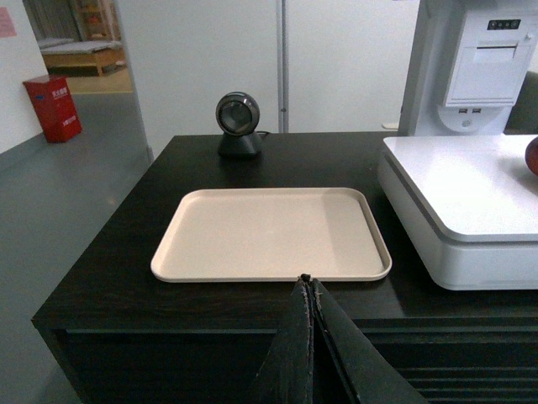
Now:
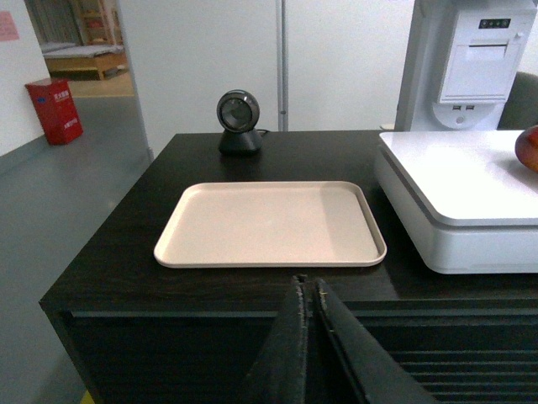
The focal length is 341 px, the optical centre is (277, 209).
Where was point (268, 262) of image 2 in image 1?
[269, 276]
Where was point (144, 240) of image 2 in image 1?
[141, 251]
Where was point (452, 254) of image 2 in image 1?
[460, 270]
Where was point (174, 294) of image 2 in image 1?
[172, 310]
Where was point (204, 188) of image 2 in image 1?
[203, 195]
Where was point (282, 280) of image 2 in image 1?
[282, 296]
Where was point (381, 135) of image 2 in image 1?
[384, 140]
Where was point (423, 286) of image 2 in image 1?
[430, 302]
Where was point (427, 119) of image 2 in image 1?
[432, 123]
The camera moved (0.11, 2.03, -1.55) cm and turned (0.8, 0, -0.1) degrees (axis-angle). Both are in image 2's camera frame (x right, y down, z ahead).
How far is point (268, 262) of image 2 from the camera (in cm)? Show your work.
In image 1: (269, 276)
Lens distortion: small
With the camera's turn undone = (269, 276) rotated by (-0.8, 0, 0.1) degrees = (269, 281)
Disparity in y = 281 - 262 = 19 px
Pixels from centre = 281 - 209 = 72 px
Depth = (focal length * move down - pixels from centre * move ahead) / disparity = (341 * 2.03 - 72 * (-1.55)) / 19 = (692.23 - (-111.6)) / 19 = 803.83 / 19 = 42.3 cm
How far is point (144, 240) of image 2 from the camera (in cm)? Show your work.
In image 1: (141, 251)
Lens distortion: small
With the camera's turn undone = (141, 251) rotated by (-0.8, 0, 0.1) degrees = (141, 256)
Disparity in y = 256 - 240 = 16 px
Pixels from centre = 256 - 209 = 47 px
Depth = (focal length * move down - pixels from centre * move ahead) / disparity = (341 * 2.03 - 47 * (-1.55)) / 16 = (692.23 - (-72.85)) / 16 = 765.08 / 16 = 47.8 cm
